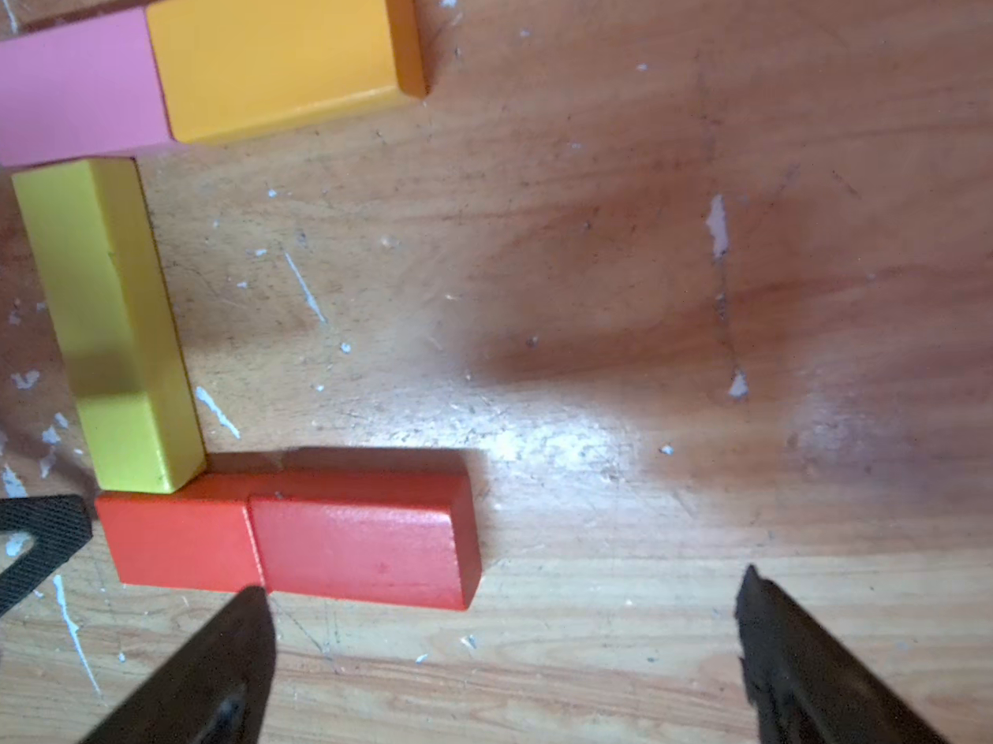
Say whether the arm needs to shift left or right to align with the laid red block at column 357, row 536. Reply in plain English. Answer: To grasp the laid red block at column 357, row 536, the jaws have to slide left.
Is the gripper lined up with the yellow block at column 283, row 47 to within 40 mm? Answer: No
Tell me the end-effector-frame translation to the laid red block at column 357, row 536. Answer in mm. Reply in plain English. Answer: Using the gripper's own axes, the move from the fingertips to the laid red block at column 357, row 536 is 42 mm to the left, 27 mm down and 41 mm forward.
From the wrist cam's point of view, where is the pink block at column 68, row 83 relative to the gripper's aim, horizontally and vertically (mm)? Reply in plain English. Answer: To center the pink block at column 68, row 83 on the tool axis, the gripper moves 117 mm to the left and 76 mm up.
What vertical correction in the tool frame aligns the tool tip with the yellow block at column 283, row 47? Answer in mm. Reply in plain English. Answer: For the arm to point straight at the yellow block at column 283, row 47, its up/down shift in gripper coordinates is 84 mm up.
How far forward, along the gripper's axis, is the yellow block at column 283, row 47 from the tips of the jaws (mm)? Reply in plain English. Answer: The yellow block at column 283, row 47 lies ahead of the gripper tips, along the gripper axis, by 69 mm.
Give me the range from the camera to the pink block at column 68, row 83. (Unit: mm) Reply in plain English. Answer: The image puts the pink block at column 68, row 83 at a depth of 139 mm.
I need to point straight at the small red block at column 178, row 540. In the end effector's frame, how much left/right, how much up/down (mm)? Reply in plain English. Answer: The alignment correction needed for the small red block at column 178, row 540 in gripper coordinates is 103 mm to the left and 43 mm down.
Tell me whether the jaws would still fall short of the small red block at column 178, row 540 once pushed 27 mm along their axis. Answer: Yes
